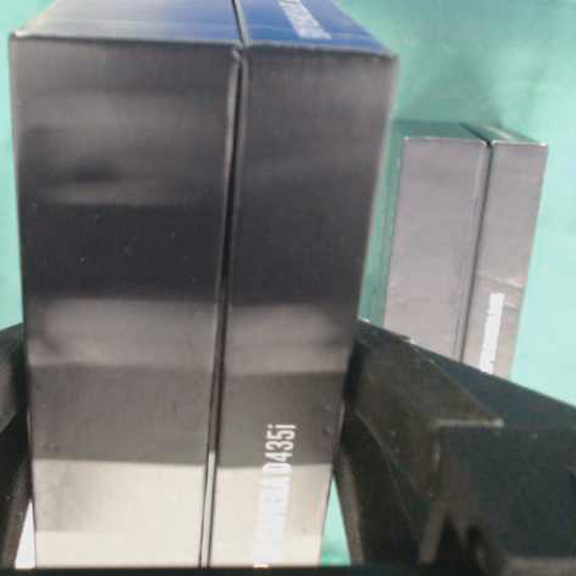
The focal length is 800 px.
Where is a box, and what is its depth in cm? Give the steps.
Location: (194, 283)
Opposite edges: (22, 283), (360, 283)
Size in the image = 360 - 22 = 338 px
True size ≈ 4.7 cm
Depth = focal length × true size / size in the image = 800 × 4.7 / 338 = 11.1 cm
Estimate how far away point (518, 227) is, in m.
0.313
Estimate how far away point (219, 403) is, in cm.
12.2
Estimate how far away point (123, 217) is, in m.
0.106
